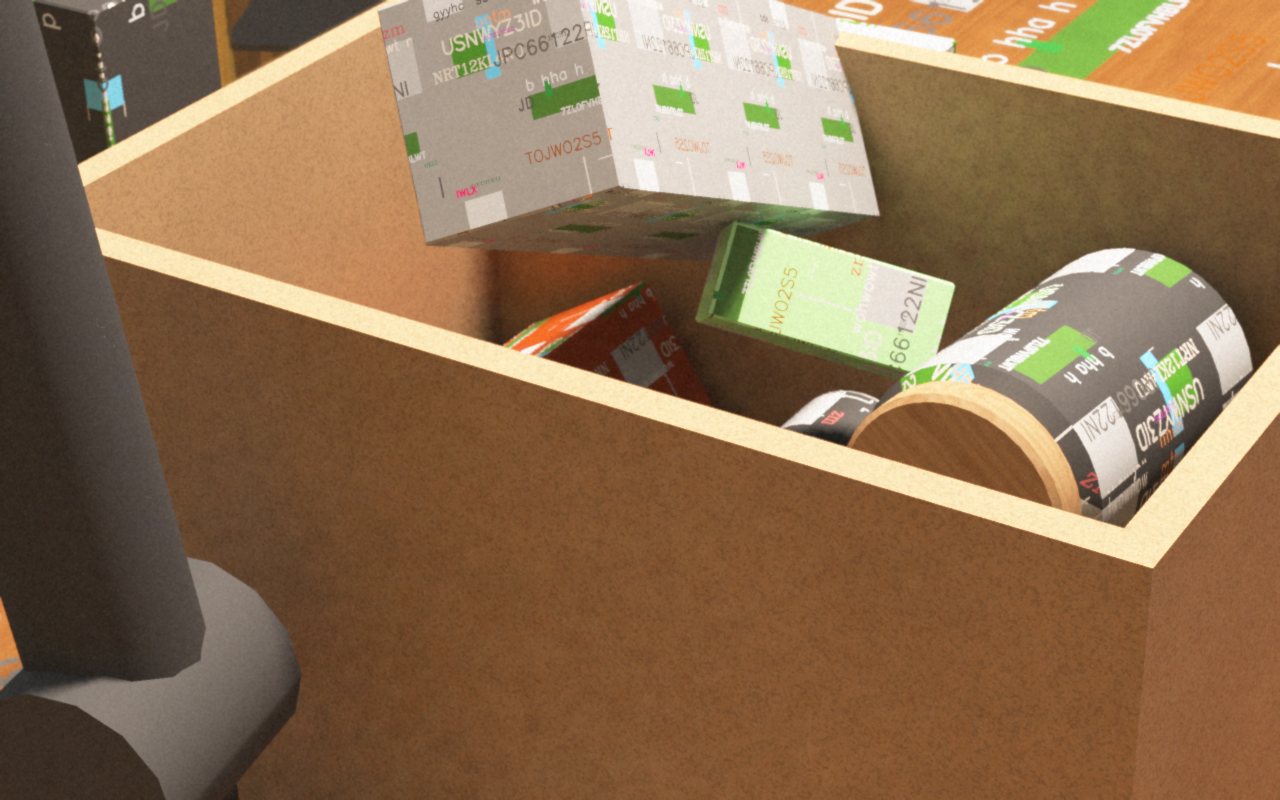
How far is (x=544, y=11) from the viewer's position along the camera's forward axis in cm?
72.4

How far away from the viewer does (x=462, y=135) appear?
0.737 meters

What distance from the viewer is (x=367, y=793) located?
31.77 inches

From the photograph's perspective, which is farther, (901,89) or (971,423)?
(901,89)

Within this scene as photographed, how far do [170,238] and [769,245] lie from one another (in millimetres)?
197

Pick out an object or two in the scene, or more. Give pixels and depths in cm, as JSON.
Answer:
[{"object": "box", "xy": [823, 301], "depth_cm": 81.4}]

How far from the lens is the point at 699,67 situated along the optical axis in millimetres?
781

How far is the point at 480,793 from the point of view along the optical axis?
2.549ft

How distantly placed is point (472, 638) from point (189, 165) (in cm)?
20.1

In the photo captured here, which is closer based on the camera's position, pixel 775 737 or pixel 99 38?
pixel 775 737

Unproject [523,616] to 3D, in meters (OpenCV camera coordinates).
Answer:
(-0.033, 0.061, 0.732)

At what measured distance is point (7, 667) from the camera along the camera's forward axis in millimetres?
959

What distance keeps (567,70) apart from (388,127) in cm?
22.4

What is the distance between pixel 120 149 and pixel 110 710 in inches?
8.52

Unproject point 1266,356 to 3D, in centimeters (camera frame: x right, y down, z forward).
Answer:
(20.7, -1.4, 85.2)

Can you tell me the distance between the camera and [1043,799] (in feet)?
2.154

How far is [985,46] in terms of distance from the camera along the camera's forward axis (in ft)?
4.785

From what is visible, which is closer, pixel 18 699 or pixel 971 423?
pixel 18 699
